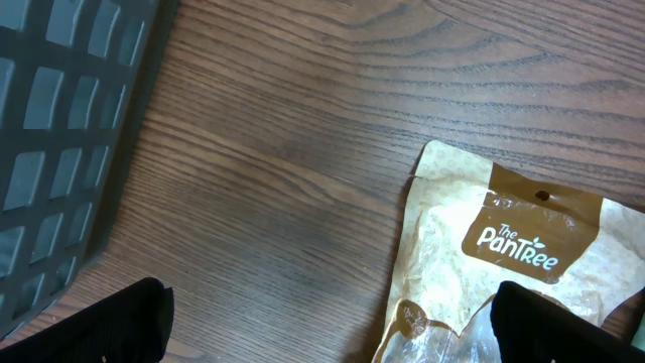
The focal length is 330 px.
which of the spot at (255, 317) and the spot at (431, 284) does the camera see from farther away
spot at (255, 317)

How far does the spot at (229, 265) lie from the point of view of this shot, in cm? Just the number.
24.7

Give me the depth of the spot at (319, 120). (in cm) Just the number.
22.7

Distance from the spot at (360, 301) to the spot at (525, 188), in cm? Just the number.
13.7

Depth to the spot at (525, 188), please. (in cm) Just the number.
20.9

Tell me the distance from the viewpoint to the spot at (360, 301). (in cm) Just the number.
24.0

Find the distance between the spot at (116, 114) and the camera. (in cm) Just the number.
19.0

